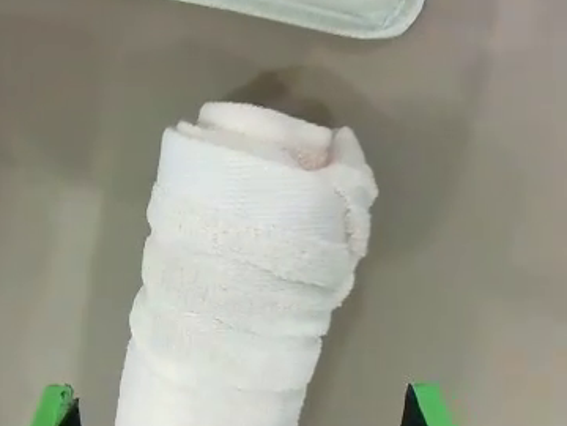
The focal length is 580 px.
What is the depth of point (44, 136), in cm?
24.0
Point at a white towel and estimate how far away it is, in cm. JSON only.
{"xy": [262, 193], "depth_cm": 16.9}
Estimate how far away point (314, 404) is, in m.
0.248
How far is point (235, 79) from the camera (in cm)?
22.7
